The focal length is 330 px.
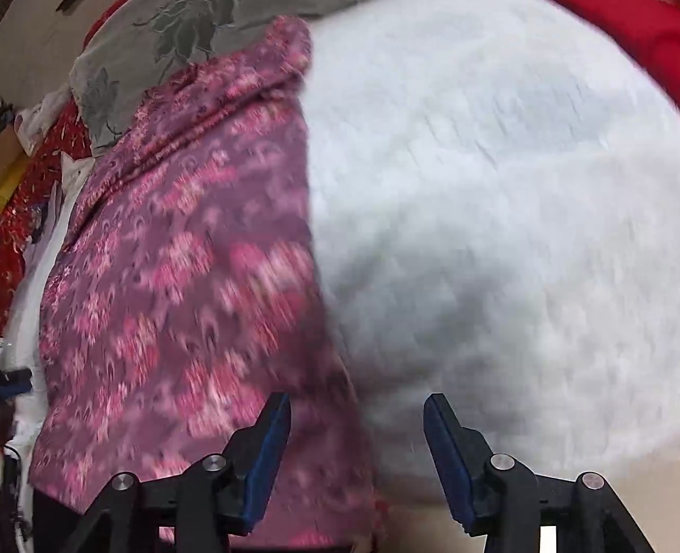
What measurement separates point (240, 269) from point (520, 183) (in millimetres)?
155

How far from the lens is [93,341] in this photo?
0.250 metres

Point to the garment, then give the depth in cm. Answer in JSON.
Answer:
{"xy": [178, 297], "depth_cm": 20.3}

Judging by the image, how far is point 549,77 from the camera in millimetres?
151

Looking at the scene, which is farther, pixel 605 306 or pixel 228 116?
pixel 228 116

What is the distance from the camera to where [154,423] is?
171 mm

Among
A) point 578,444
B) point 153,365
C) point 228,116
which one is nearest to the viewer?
point 578,444

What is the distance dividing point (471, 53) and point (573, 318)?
202 mm

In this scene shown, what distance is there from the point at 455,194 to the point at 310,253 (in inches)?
3.02

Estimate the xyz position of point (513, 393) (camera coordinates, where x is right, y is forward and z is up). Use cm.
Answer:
(7.0, 11.2, -4.6)

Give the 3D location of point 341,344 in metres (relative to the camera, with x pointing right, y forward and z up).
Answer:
(0.001, 0.147, -0.031)

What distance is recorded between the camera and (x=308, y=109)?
0.752ft

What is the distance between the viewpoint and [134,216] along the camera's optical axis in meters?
0.273

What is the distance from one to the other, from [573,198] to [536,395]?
89mm

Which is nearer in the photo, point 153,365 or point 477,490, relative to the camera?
point 477,490

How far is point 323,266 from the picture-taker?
6.28 inches

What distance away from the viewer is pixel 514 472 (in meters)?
0.062

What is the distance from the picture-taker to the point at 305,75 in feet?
0.875

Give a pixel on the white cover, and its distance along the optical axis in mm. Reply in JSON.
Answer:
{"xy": [533, 218], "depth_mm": 124}
